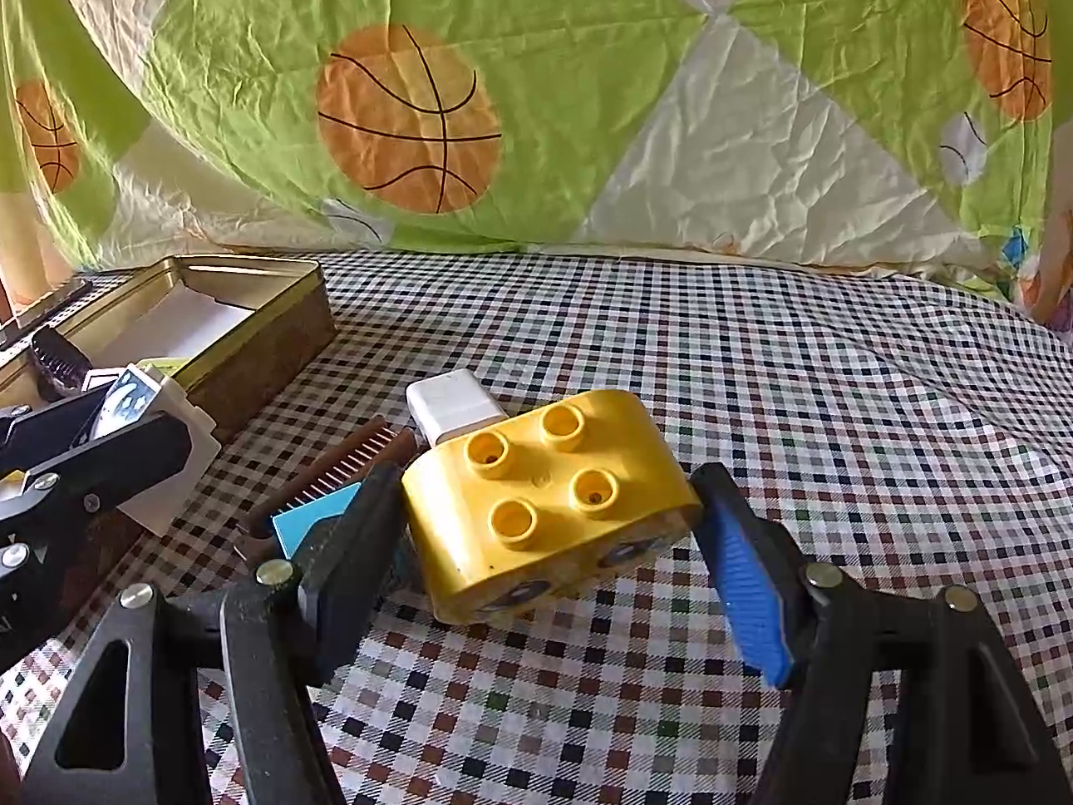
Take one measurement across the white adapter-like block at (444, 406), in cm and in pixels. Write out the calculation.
True span ~ 3.8 cm
Endpoints: (413, 419), (486, 390)
Span in the image = sqrt((486 - 413)**2 + (419 - 390)**2) = 79 px
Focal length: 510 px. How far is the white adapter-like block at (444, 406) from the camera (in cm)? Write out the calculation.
Depth = focal length * true span / span in the image = 510 * 3.8 / 79 = 24.5 cm
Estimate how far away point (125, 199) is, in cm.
41.8
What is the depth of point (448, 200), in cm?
39.6
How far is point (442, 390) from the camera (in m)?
0.245
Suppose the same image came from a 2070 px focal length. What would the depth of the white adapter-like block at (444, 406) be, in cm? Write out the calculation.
Depth = focal length * true span / span in the image = 2070 * 3.8 / 79 = 99.6 cm
